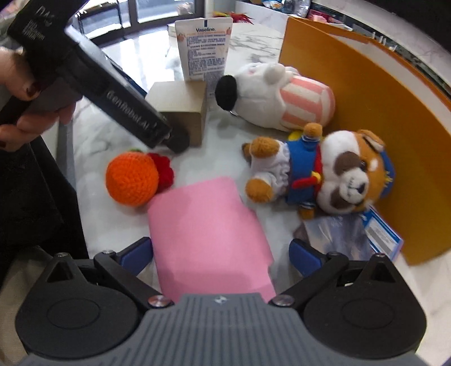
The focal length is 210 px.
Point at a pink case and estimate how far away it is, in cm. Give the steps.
Position in the image: (209, 234)
Edge pixels: (153, 254), (265, 235)
Size in the image = √((265 − 153)² + (254 − 235)²) = 114 px
True size ≈ 7.5 cm
Distance = focal length × true size ÷ size in the image = 210 × 7.5 ÷ 114 = 13.8 cm
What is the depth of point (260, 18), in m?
1.535
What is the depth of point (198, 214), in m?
0.145
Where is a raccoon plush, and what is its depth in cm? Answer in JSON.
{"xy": [318, 172], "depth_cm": 14.0}
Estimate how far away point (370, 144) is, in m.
0.130
